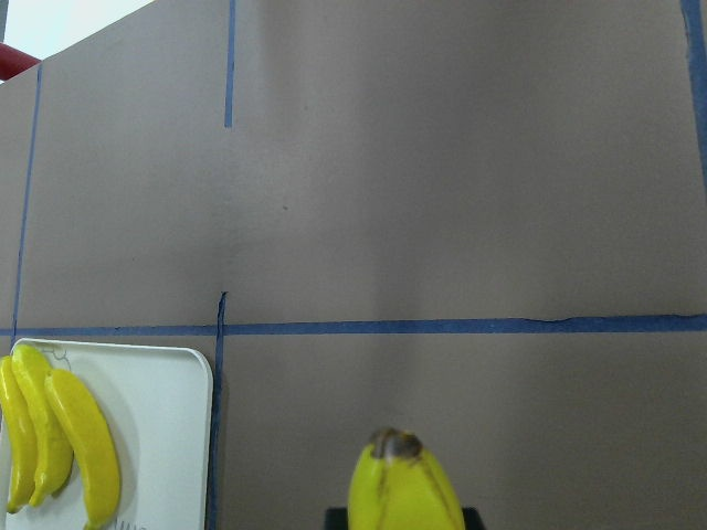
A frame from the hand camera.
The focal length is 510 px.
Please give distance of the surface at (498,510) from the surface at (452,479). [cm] 3.5 centimetres.
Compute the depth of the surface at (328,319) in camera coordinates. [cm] 42.8 centimetres.
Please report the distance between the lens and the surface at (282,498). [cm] 43.0 centimetres.
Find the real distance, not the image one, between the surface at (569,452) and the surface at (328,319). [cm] 20.3 centimetres.
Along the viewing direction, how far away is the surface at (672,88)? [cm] 31.4 centimetres.
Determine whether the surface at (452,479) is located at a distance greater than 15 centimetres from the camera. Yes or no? Yes.
